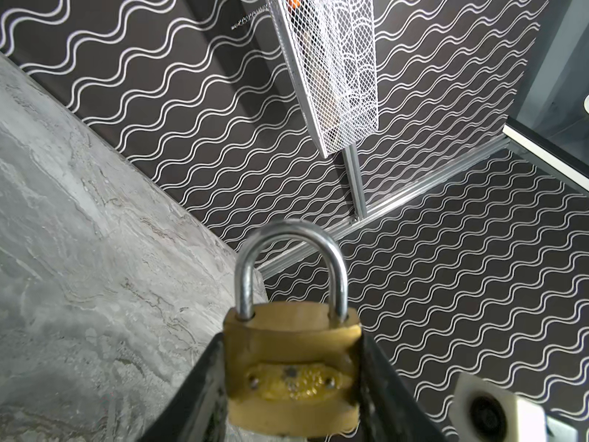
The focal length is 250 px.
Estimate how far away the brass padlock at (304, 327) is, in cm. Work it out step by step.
True size ≈ 4.6 cm
Edges: (223, 325), (361, 330)
Apparent size = √((361 - 223)² + (330 - 325)²) = 138 px
Distance from the camera = focal length · true size / apparent size = 250 · 4.6 / 138 = 8.3 cm
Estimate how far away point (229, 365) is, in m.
0.081
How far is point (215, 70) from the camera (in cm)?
41.8
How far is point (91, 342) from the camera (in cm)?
23.3
